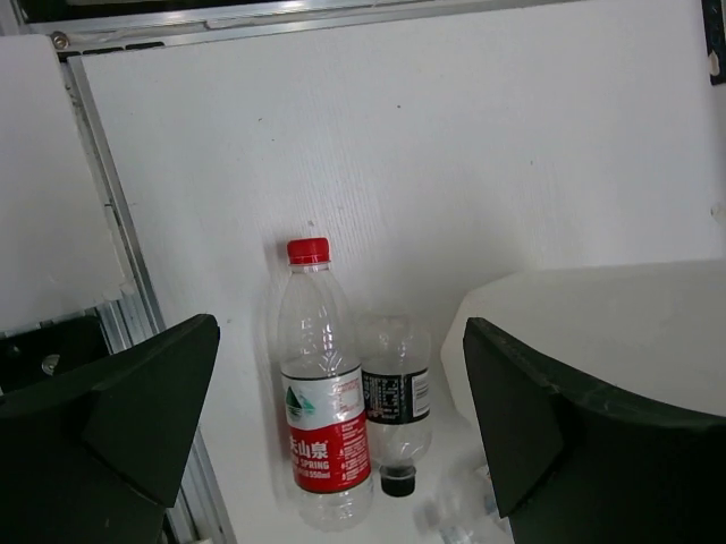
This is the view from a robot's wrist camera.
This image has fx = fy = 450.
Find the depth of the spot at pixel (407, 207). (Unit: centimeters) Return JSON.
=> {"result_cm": 40.7}
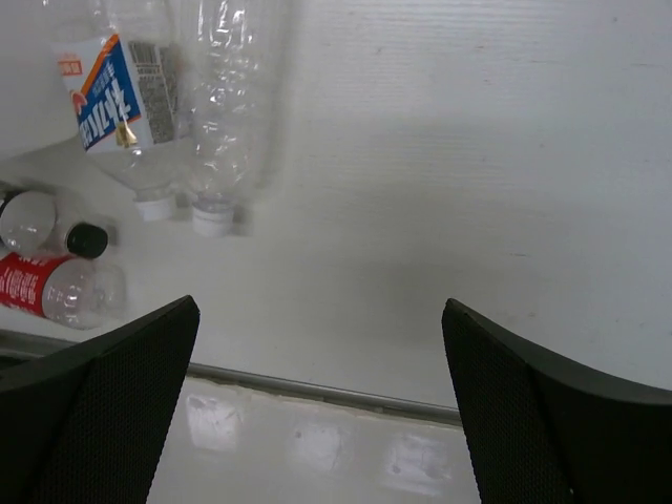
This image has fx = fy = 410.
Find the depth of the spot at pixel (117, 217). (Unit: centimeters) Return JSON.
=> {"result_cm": 38.3}
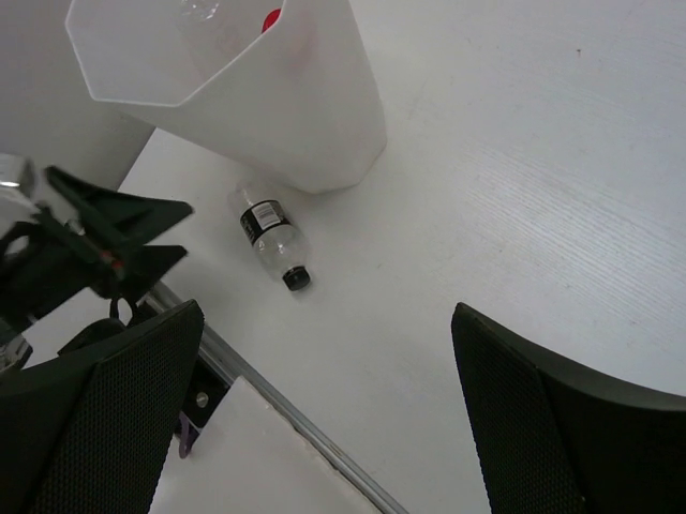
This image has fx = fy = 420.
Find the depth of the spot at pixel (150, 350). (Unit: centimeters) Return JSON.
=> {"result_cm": 11.1}
